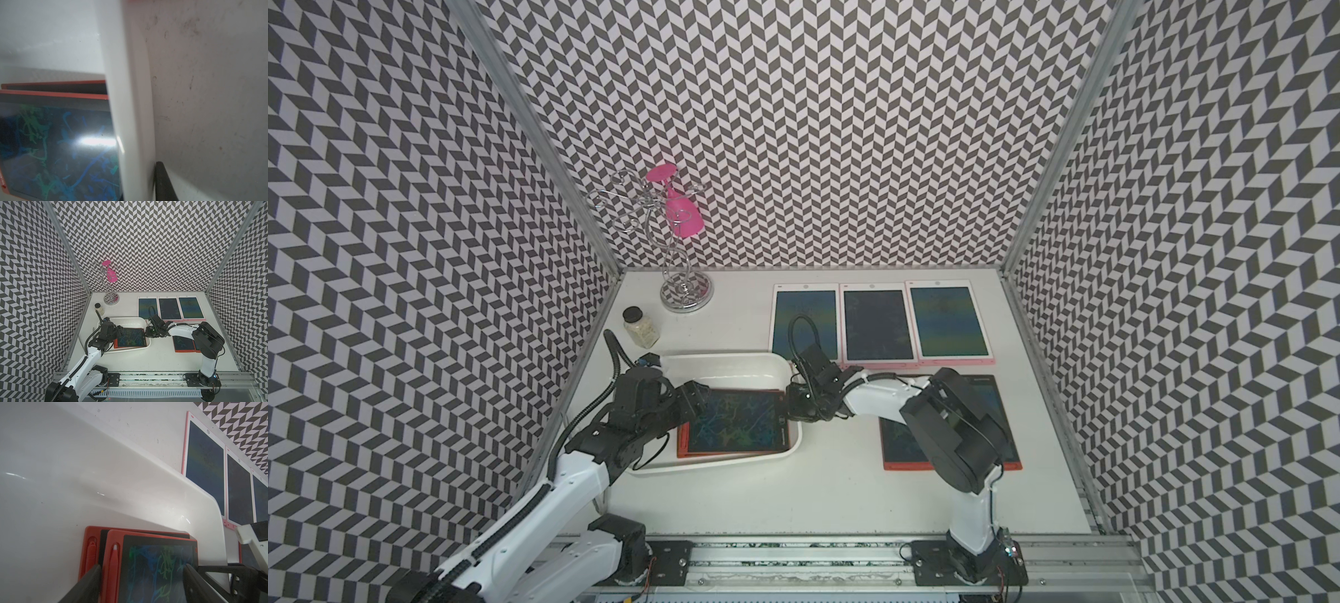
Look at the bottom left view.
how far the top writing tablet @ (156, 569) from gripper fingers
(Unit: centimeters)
about 4.7 cm

